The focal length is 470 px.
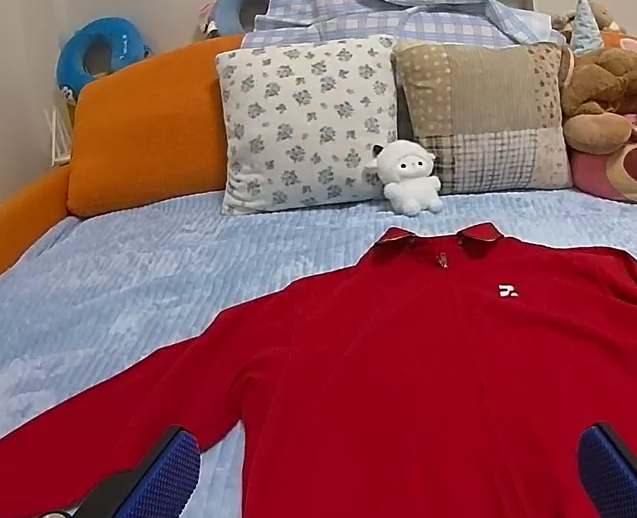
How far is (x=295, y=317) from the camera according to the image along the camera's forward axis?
0.644 m

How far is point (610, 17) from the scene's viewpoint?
111.0 cm

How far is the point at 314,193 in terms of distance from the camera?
1.021m

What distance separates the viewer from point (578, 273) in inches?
23.65

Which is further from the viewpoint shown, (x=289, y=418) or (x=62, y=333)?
(x=62, y=333)

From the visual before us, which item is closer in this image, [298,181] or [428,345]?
[428,345]

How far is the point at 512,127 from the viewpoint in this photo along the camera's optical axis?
935 mm

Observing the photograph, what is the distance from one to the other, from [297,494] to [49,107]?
160.4 centimetres

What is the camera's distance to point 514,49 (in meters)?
0.936

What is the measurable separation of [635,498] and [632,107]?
1162 mm

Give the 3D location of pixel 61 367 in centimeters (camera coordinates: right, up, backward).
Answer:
(-40.0, -15.6, -63.1)

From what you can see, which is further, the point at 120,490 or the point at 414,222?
the point at 414,222

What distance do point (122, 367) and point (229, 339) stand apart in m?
0.167

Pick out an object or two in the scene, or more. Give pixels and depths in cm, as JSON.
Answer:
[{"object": "red long-sleeved collared sweater", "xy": [439, 427], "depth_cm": 42.0}, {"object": "light blue bed", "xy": [90, 305], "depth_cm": 77.9}, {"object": "checked blanket", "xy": [379, 2], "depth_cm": 111.7}, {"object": "orange headboard", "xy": [137, 137], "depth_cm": 115.7}, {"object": "small white plush", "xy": [409, 177], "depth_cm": 95.5}]

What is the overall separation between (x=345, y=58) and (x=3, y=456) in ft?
3.181

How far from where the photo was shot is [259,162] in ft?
3.314

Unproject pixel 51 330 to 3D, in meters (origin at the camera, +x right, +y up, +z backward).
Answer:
(-0.474, -0.113, -0.722)

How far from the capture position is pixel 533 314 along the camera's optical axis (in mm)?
543
